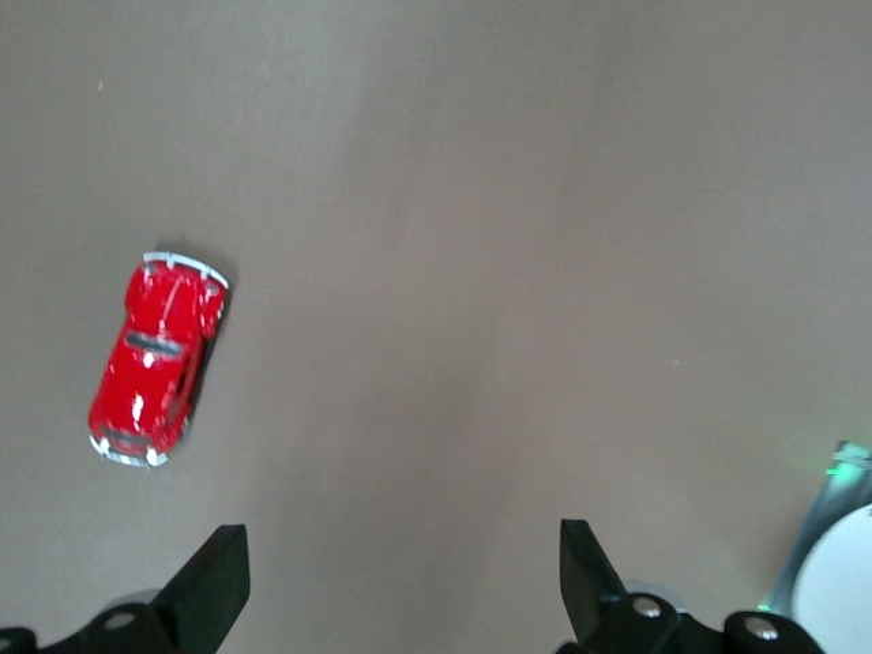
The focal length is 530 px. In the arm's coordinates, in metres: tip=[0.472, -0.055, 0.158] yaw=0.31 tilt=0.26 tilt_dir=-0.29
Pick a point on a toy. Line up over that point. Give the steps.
Toy: at (143, 402)
Spot straight below the gripper: (365, 375)
Offset right in the image ≈ -0.116 m
Offset up in the image ≈ 0.004 m
Image right, in the arm's axes = (cos(yaw), sin(yaw)) = (cos(0.31), sin(0.31)) = (0.952, 0.305)
Image up, in the arm's axes = (-sin(yaw), cos(yaw)) = (-0.305, 0.952)
Move = offset right * image right + offset up * image up = -0.116 * (0.952, 0.305) + 0.004 * (-0.305, 0.952) = (-0.112, -0.032) m
Goal = tip + move = (0.472, -0.055) + (-0.112, -0.032) = (0.360, -0.087) m
Length of the move = sqrt((-0.112)^2 + (-0.032)^2) = 0.116 m
Lined up before the move (within 0.02 m)? 0.116 >= 0.02, so no
